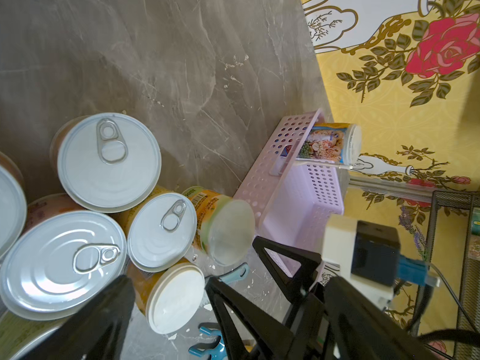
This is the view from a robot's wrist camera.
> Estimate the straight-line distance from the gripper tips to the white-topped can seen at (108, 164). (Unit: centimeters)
12.6 centimeters
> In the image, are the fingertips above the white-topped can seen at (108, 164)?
no
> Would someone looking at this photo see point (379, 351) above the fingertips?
no
